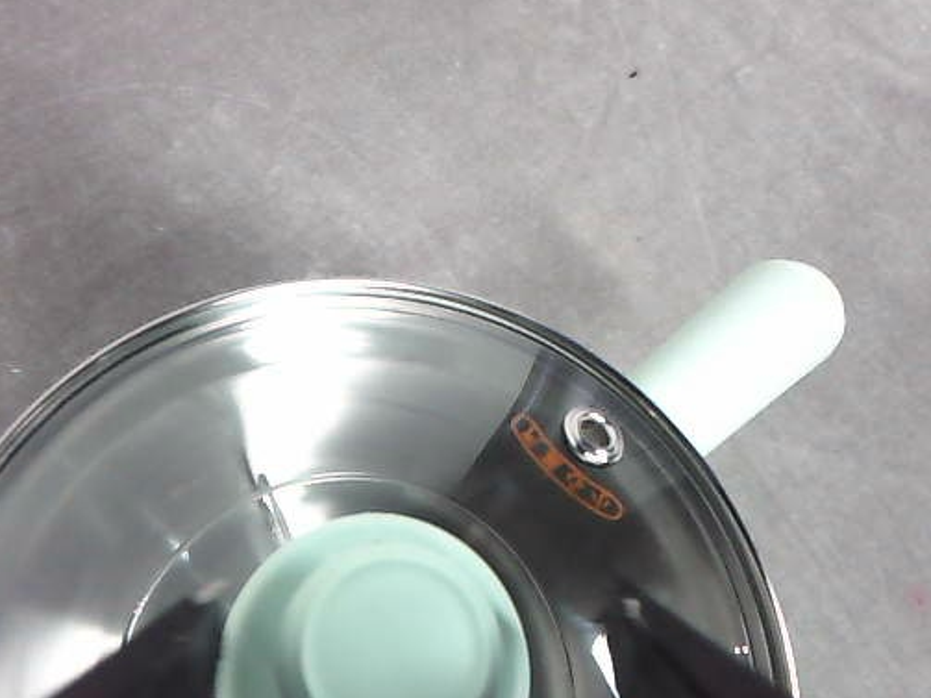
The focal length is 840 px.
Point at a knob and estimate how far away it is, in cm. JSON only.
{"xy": [372, 674], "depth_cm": 10.9}
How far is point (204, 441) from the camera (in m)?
0.194
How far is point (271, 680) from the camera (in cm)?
11.3
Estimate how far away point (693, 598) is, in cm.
18.2
